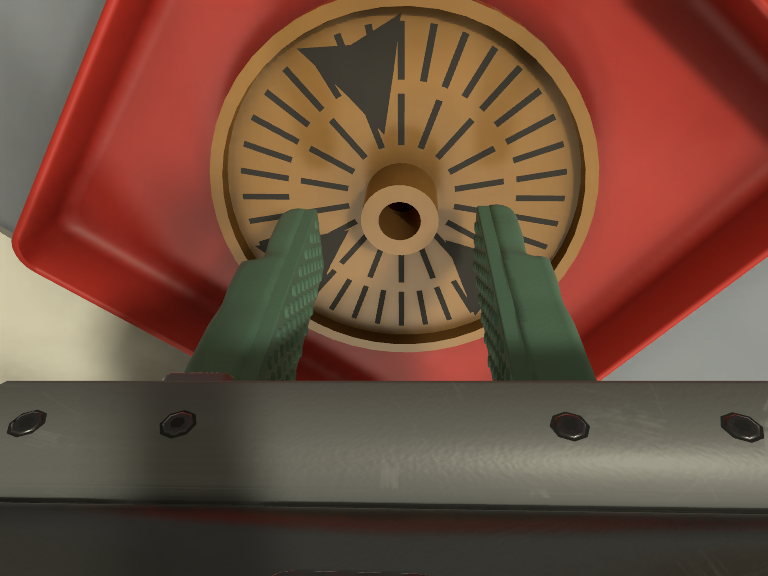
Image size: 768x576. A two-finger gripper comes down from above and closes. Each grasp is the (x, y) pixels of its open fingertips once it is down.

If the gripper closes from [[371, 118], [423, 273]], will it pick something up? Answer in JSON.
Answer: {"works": true}

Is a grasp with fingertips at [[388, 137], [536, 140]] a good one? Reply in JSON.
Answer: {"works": false, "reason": "slips"}

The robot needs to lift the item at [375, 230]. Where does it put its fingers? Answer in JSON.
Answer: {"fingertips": [[329, 197], [470, 207]]}

